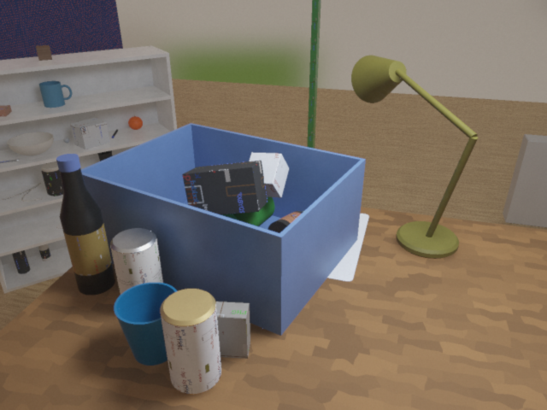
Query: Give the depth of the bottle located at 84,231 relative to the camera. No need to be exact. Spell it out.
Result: six hundred ninety-two millimetres
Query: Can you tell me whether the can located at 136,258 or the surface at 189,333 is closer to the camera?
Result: the surface at 189,333
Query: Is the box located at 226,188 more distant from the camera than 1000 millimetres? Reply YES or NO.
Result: NO
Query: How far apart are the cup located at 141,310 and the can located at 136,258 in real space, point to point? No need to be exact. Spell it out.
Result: seventy-four millimetres
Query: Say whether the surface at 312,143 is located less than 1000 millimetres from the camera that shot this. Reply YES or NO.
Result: NO
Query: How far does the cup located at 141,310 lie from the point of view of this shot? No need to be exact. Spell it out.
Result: six hundred forty-five millimetres
